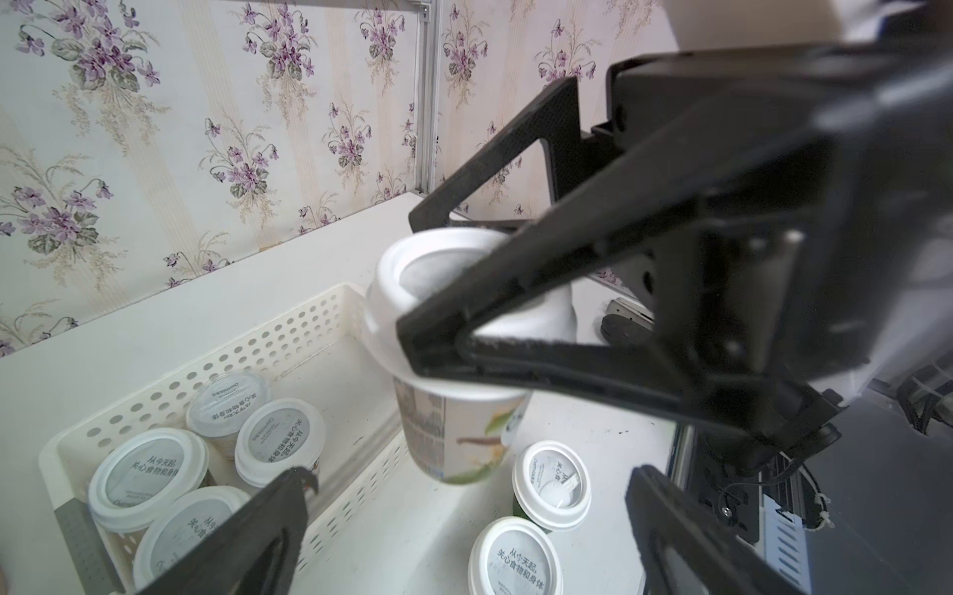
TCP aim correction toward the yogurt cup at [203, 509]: 199 mm to the left / 159 mm down
